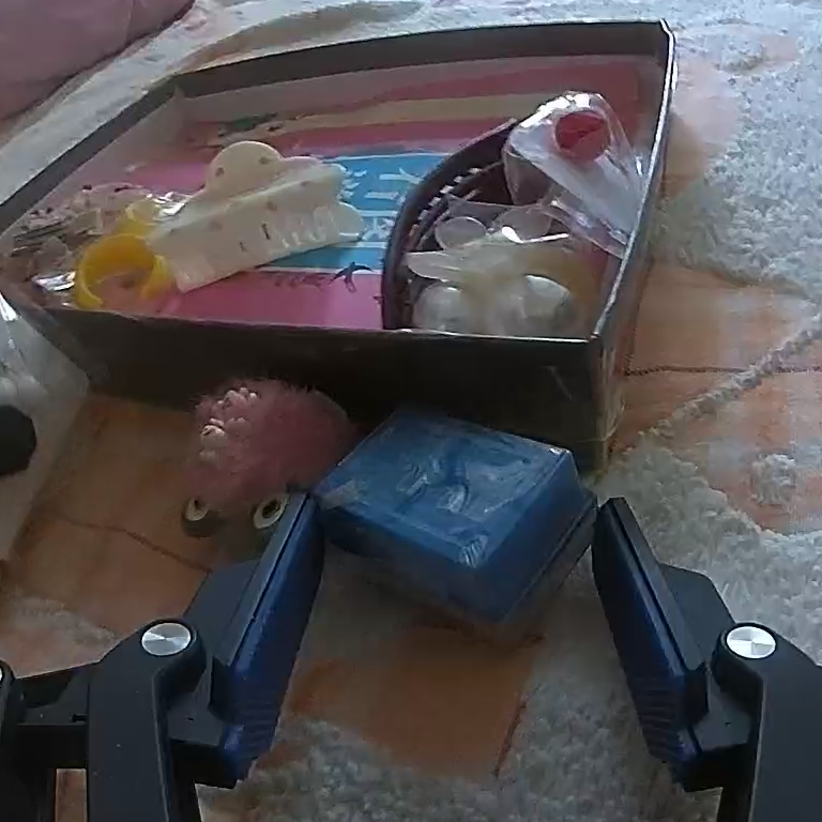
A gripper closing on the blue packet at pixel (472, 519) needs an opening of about 0.045 meters.
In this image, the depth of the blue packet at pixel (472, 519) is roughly 0.100 meters.
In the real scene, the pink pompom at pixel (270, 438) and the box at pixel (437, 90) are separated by 0.245 meters, point to point.
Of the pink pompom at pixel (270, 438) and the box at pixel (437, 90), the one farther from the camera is the box.
